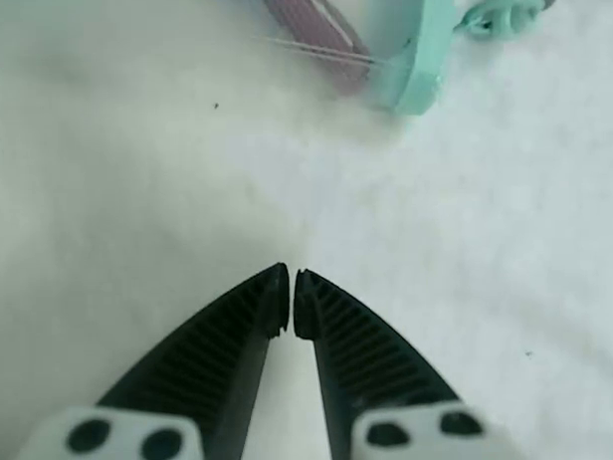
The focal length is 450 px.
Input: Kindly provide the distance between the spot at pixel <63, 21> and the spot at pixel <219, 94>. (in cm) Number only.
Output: 6.4
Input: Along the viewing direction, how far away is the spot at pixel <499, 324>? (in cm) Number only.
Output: 17.5
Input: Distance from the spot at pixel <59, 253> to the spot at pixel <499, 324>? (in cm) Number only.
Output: 16.7
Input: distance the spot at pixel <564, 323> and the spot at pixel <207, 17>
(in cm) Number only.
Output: 18.6
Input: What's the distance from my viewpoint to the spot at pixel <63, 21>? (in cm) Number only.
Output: 17.2
